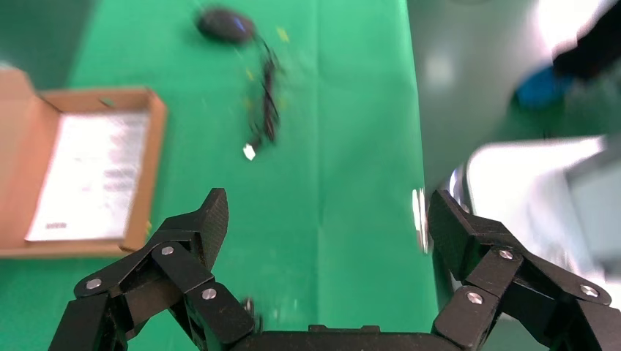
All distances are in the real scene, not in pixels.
Input: How far is it from pixel (x=87, y=83) over to pixel (x=490, y=269)?
Output: 61.3 centimeters
Input: how far away is the mouse at (x=225, y=23) from the camera in this shot
Output: 52.2 centimeters
Input: Camera distance of pixel (x=87, y=83)?
Output: 50.9 centimeters
Input: Is the separation between pixel (x=490, y=269) and the camera under 6.1 centimeters?
Output: no
Input: What distance is pixel (x=239, y=266) from the camera at?
Output: 40.7 centimeters
Input: Please identify which of pixel (x=257, y=267) and pixel (x=448, y=64) is nearest the camera.
Output: pixel (x=257, y=267)
